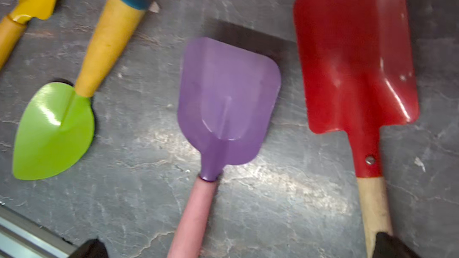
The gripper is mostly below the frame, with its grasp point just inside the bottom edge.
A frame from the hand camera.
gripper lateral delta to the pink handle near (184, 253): Left 0.04 metres.
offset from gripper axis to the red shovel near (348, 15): Right 0.07 metres, then up 0.05 metres.
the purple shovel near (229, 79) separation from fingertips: 0.13 metres.
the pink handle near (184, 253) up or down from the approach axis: Down.
